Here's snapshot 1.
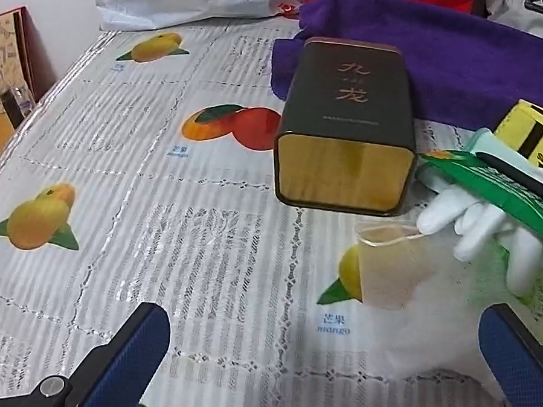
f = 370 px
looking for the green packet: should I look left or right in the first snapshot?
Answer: Right.
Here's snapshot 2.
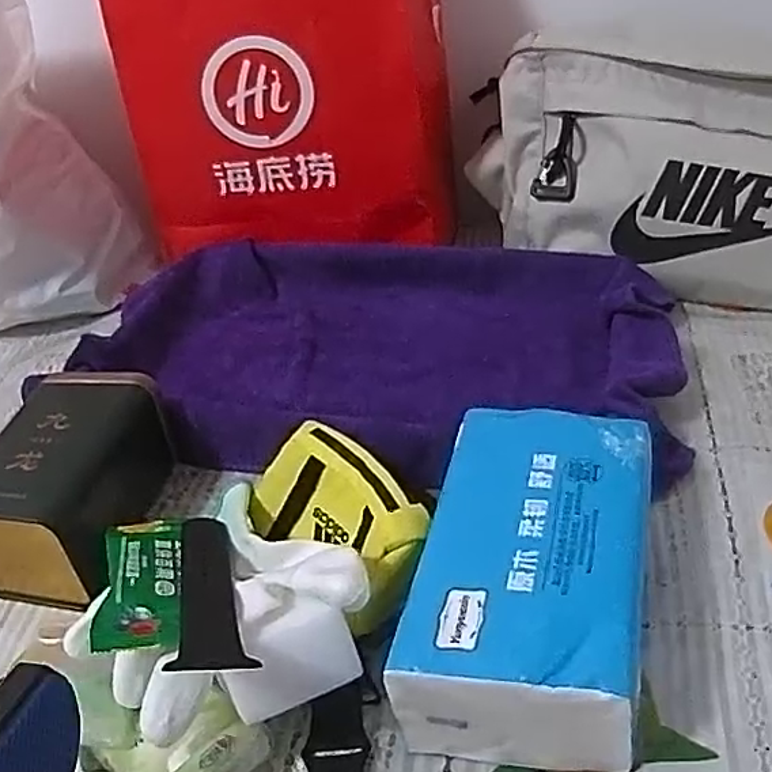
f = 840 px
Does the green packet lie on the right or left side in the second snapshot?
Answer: Left.
